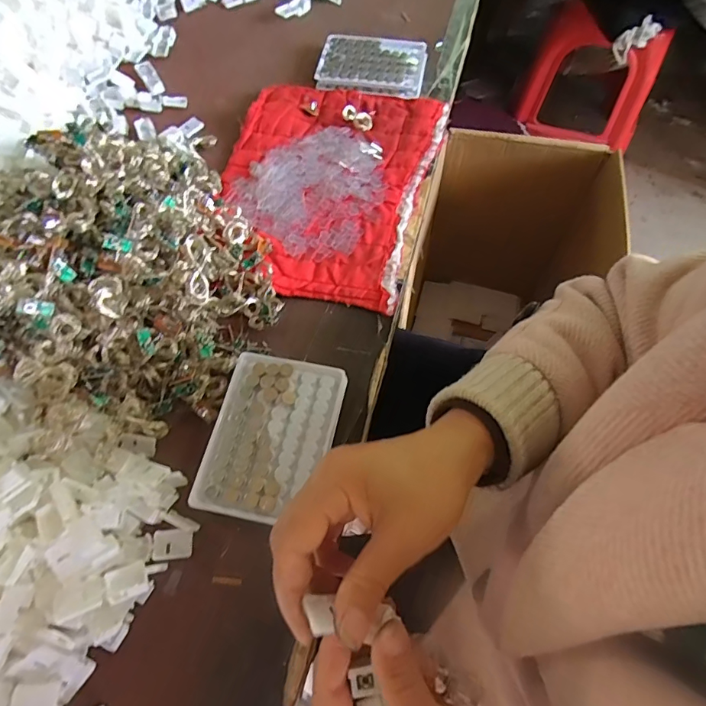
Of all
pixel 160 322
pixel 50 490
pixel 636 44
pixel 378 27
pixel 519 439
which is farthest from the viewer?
pixel 636 44

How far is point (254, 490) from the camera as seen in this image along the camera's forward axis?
342mm

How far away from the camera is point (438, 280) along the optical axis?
1251 mm

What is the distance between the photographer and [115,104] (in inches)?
22.08

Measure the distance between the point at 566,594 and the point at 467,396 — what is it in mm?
111

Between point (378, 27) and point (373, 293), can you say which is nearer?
point (373, 293)

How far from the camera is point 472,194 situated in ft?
3.058

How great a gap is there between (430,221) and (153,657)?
86.4cm

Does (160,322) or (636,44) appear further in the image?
(636,44)

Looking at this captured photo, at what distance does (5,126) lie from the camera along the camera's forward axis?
0.482 m

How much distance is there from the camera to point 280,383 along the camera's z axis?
1.237 feet

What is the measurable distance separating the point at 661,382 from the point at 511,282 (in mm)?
980

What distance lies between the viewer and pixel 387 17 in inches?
24.89

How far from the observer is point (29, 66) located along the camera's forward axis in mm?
537

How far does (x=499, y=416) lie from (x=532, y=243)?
2.704ft

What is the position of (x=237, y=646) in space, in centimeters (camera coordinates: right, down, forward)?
(-8.2, 20.7, 32.0)

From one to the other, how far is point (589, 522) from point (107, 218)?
0.412 metres

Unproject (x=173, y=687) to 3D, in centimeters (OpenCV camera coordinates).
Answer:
(-12.4, 23.0, 31.3)

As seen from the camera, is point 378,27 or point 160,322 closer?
point 160,322

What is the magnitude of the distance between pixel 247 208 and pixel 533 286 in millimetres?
846

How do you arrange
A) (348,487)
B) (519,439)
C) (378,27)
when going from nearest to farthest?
1. (348,487)
2. (519,439)
3. (378,27)

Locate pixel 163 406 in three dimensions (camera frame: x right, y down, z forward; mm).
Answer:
(-152, 43, 365)

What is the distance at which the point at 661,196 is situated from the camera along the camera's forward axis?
1.428 m
